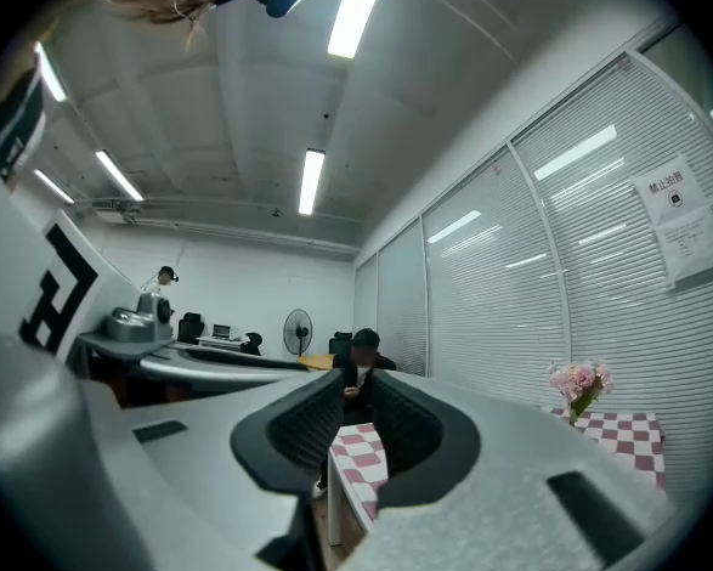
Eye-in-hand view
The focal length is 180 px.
Query: depth from camera for the seated person at 358,346
1) 1.19 m
2) 2.27 m
Result: 1
Query: Of pixel 250,213 and pixel 380,263, which lies nearer to the camera?
1) pixel 250,213
2) pixel 380,263
Result: 2
Query: what depth is pixel 452,422 at
1) 0.14 m
2) 0.05 m
3) 0.09 m
4) 0.24 m
Result: 2
